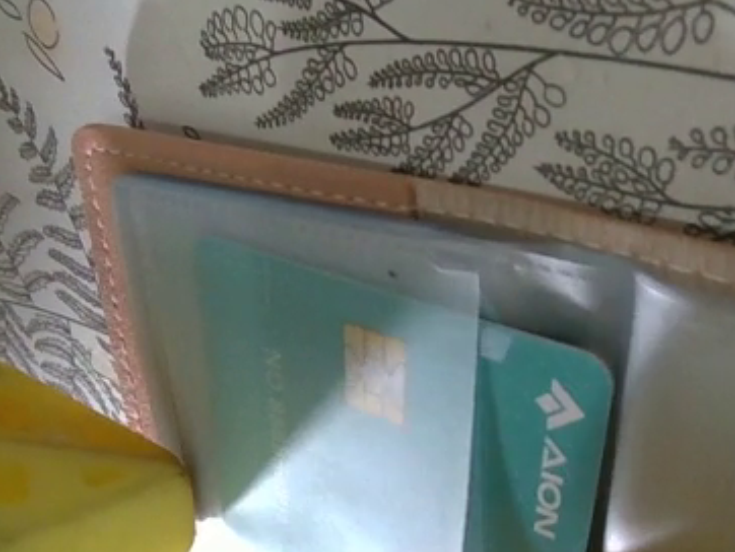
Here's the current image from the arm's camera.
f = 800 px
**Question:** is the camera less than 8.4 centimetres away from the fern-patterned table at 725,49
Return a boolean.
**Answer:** True

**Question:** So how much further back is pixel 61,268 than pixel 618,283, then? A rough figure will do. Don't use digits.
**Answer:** Eight centimetres

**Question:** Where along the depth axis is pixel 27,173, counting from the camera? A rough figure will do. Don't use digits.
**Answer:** Fourteen centimetres

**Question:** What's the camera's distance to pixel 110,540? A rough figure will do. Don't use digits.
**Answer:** Ten centimetres

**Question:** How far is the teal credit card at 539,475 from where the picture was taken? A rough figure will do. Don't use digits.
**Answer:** Eight centimetres

